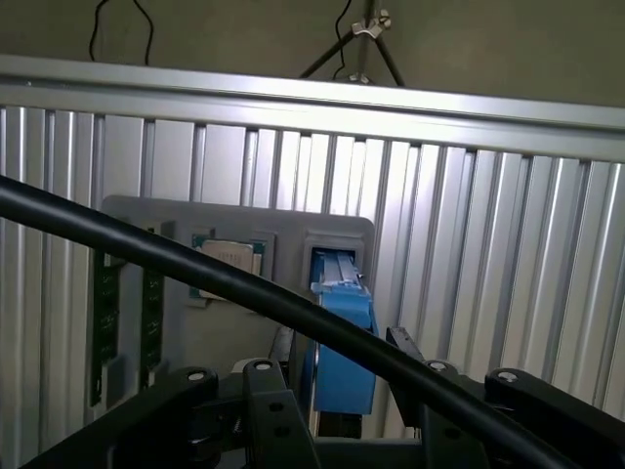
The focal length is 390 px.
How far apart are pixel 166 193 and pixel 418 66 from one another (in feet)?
3.349

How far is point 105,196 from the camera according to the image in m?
0.292

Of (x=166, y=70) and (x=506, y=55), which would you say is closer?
(x=166, y=70)

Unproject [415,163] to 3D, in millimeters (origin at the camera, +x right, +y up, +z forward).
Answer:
(75, 54, 278)

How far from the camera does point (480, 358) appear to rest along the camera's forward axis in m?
0.287

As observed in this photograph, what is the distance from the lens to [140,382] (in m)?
0.274

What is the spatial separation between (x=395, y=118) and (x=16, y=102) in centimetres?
28.7

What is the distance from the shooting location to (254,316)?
11.30 inches

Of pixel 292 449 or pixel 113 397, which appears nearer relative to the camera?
pixel 292 449

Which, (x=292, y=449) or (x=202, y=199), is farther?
(x=202, y=199)

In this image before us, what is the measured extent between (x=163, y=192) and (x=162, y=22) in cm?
106.8

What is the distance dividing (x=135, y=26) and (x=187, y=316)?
3.771 feet

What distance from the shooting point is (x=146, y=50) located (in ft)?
3.668

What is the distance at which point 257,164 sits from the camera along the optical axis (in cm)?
28.4

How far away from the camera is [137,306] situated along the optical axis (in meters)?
0.294

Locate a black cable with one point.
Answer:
(194,266)

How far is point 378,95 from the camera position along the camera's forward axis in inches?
10.75

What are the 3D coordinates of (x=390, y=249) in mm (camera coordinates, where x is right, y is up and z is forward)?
(57, -8, 283)
